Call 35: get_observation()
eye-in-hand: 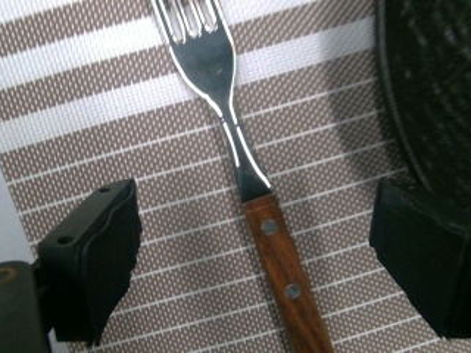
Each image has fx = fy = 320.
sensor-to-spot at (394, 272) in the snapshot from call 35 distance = 8.6 centimeters
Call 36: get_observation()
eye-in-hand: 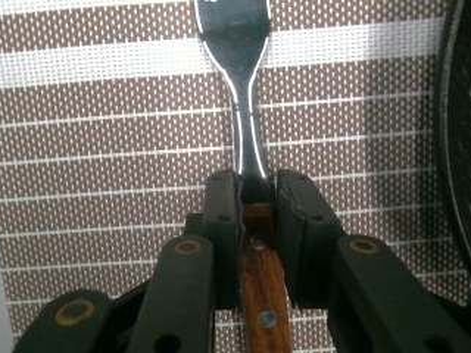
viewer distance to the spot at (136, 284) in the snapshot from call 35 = 13.3 centimeters
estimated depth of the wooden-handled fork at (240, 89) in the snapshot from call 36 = 9.5 centimeters
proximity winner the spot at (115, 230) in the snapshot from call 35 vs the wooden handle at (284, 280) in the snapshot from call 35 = the spot at (115, 230) in the snapshot from call 35
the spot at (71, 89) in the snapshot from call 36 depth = 10.4 centimeters
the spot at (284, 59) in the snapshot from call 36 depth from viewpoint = 10.4 centimeters
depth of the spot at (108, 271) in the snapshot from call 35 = 7.3 centimeters
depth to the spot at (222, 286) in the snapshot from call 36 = 7.4 centimeters
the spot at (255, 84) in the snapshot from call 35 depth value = 12.5 centimeters
